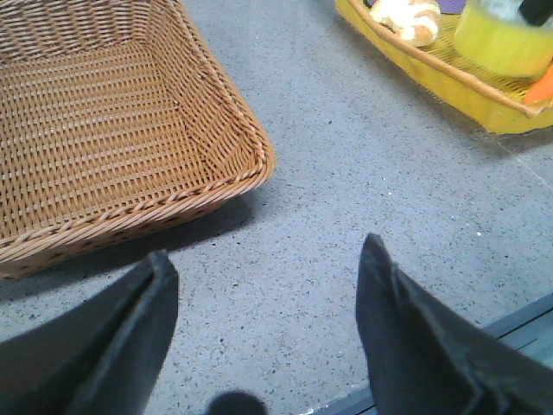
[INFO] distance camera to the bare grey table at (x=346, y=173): 39.9 cm
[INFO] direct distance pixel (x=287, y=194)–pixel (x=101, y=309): 29.9 cm
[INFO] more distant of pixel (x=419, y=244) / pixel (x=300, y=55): Pixel (x=300, y=55)
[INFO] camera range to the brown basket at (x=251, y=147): 33.0 cm
